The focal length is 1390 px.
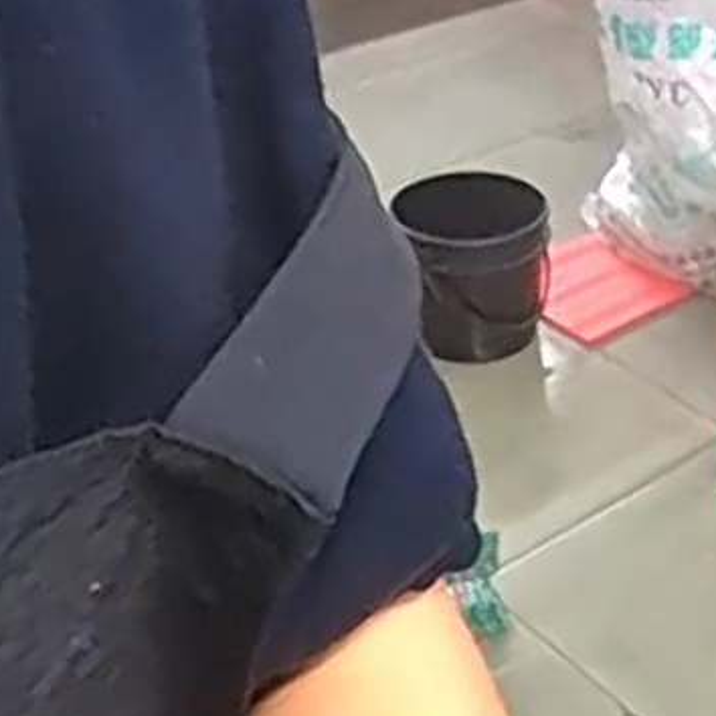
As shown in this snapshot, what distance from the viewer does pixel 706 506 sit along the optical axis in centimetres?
152.8

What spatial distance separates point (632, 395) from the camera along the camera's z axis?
1.72 m

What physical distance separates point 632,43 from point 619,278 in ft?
1.05

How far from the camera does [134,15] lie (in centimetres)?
23.5

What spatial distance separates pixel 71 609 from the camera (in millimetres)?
224

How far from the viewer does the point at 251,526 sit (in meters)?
0.23

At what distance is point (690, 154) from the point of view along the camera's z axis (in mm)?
1699

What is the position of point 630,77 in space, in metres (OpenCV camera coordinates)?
(0.351, -0.361, 1.762)

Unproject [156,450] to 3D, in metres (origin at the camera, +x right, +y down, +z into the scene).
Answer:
(-0.031, 0.014, 0.220)

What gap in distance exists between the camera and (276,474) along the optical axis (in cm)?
22.2

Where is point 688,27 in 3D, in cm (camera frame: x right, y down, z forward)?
(40.4, -40.5, 166.4)

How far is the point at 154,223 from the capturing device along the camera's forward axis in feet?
0.77

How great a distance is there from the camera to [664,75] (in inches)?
67.22
